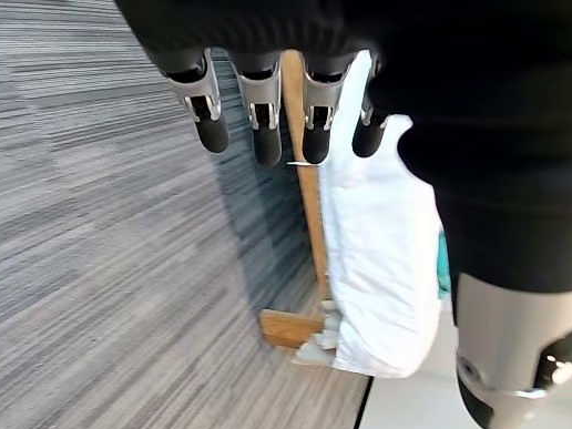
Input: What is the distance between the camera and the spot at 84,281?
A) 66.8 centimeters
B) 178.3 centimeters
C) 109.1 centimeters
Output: A
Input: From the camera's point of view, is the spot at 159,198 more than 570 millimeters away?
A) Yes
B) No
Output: A
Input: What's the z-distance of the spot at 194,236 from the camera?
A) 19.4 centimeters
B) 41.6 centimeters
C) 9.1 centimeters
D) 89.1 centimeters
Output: D
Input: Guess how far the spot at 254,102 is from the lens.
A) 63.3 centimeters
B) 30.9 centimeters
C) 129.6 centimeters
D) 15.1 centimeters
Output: D
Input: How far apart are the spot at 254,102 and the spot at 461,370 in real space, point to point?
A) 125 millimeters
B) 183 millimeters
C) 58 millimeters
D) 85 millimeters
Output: A
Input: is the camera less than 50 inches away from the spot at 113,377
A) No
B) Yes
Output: B
